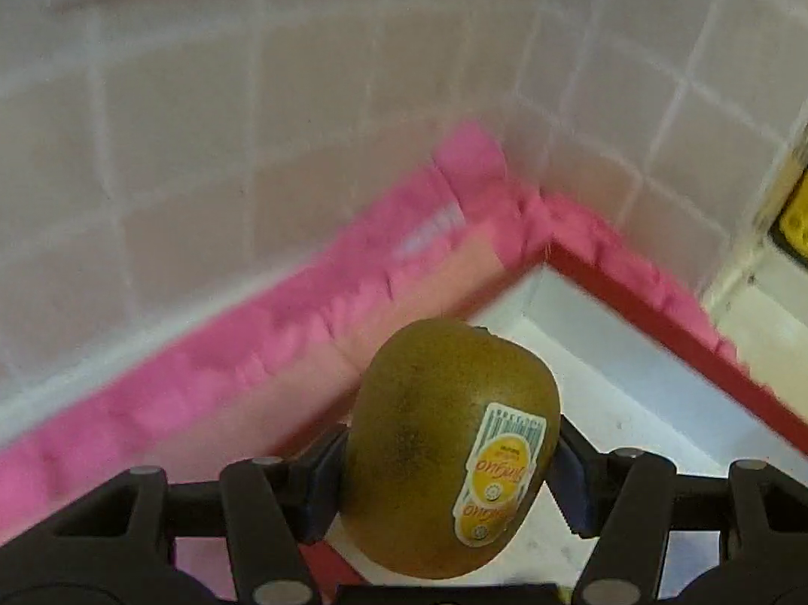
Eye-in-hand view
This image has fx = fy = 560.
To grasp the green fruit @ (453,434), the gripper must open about 0.043m.
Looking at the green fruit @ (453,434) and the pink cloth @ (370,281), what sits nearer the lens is the green fruit.
